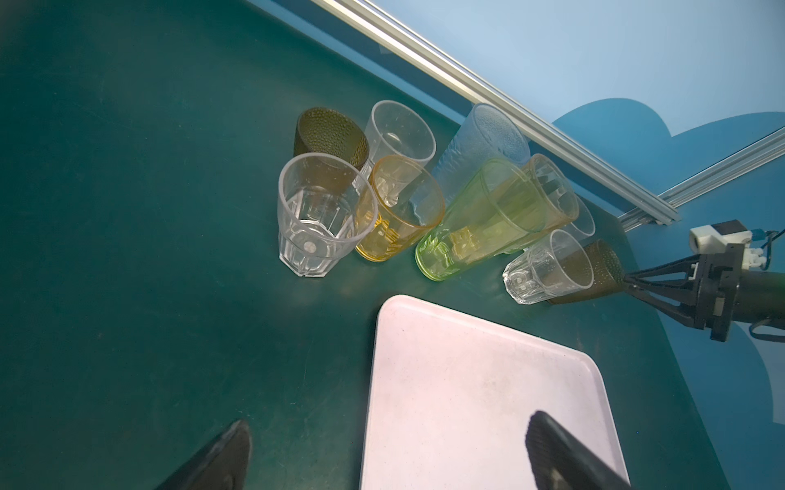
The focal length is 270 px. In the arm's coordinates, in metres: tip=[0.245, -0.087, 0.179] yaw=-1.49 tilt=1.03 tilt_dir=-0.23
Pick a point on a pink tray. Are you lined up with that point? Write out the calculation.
Pink tray: pixel (467, 382)
Where the gripper would land if lowered vertically: (291, 428)
Offset right in the picture ≈ 0.190 m
Offset up in the picture ≈ 0.041 m
Picture right, in the arm's axes = (cos(yaw), sin(yaw)) = (cos(-1.49), sin(-1.49)) = (0.081, -0.997)
Picture up, in the arm's axes = (-sin(yaw), cos(yaw)) = (0.997, 0.081)
Move = offset right × picture right + offset up × picture up = 0.190 × (0.081, -0.997) + 0.041 × (0.997, 0.081) = (0.056, -0.186) m
New position = tip + move = (0.245, -0.087) + (0.056, -0.186) = (0.301, -0.273) m
Length of the move = √(0.056² + (-0.186)²) = 0.194 m
Lined up (within 0.02 m)? 0.194 ≥ 0.02, so no
